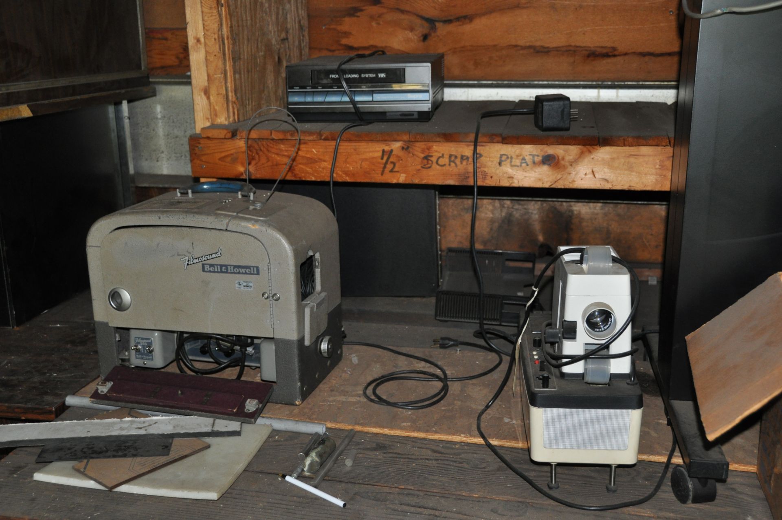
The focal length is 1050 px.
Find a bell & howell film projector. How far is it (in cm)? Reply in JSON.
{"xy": [220, 286], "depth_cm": 182.9}
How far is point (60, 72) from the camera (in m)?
2.423
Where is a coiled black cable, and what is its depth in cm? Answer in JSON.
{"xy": [420, 375], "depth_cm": 202.6}
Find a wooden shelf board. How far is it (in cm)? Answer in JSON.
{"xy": [452, 148], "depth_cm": 203.5}
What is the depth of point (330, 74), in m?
2.173
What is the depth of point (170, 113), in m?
2.779
